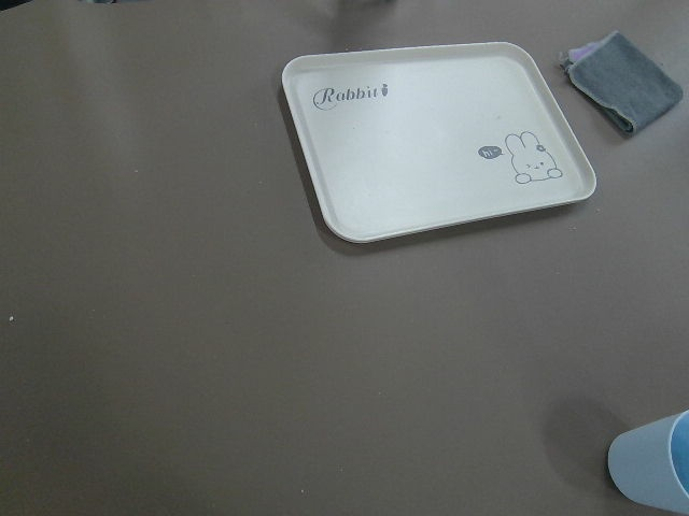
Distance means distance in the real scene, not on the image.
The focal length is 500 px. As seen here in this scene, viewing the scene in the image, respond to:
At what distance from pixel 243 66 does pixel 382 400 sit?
0.363m

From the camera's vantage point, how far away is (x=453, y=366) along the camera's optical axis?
43.1cm

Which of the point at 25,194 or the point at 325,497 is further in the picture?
the point at 25,194

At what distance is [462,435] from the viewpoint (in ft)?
1.340

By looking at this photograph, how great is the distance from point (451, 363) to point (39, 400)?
0.320m

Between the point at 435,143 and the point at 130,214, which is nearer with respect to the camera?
the point at 130,214

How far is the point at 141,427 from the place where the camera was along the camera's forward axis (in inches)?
14.35

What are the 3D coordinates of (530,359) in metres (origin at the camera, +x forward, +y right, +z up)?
(0.448, 0.166, -0.088)

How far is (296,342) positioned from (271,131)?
0.700 ft

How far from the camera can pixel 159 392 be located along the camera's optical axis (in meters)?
0.376

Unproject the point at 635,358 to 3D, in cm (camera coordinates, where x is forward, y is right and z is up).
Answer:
(47.0, 27.3, -9.2)

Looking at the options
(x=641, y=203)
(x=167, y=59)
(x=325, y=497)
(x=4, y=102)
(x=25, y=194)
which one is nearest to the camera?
(x=325, y=497)

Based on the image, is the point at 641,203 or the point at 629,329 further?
the point at 641,203

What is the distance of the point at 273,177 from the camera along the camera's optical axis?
472 millimetres

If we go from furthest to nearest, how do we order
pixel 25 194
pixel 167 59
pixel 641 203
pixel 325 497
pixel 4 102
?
pixel 641 203 > pixel 167 59 > pixel 4 102 > pixel 25 194 > pixel 325 497

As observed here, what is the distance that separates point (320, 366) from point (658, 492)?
0.877ft

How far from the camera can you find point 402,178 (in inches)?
19.67

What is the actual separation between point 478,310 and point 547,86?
303 mm

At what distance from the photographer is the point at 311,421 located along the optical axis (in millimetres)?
390

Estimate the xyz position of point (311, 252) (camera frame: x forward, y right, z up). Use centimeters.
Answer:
(44.9, -3.0, 0.8)

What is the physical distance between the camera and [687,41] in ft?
2.282

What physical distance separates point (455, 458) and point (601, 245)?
274 mm

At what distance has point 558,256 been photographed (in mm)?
500
